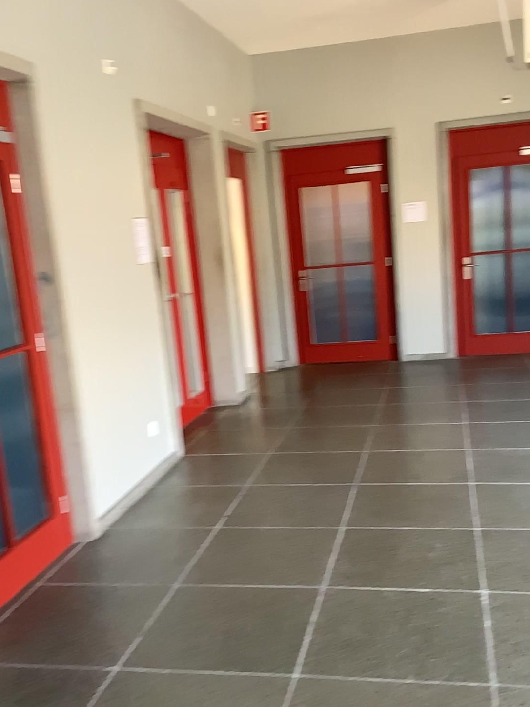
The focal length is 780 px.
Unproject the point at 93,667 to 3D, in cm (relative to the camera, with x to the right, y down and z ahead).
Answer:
(-64, 118, 293)

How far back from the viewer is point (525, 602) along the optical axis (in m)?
3.13

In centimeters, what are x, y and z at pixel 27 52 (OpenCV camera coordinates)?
(-120, -152, 401)

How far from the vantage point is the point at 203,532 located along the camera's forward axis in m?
4.16

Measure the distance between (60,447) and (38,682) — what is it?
148 centimetres

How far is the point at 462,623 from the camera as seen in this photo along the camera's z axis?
3.00 meters

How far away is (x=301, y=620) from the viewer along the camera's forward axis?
3.14 m

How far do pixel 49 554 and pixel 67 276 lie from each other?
1496mm

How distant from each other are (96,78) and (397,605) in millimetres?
3531

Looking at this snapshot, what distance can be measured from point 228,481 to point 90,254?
165 centimetres

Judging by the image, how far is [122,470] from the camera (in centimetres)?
493

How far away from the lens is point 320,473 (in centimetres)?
495

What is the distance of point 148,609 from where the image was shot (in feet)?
11.0

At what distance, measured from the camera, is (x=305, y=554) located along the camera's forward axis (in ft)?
12.4

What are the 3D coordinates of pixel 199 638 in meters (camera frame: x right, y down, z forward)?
(-0.26, 1.12, 3.06)

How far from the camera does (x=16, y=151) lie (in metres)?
3.93
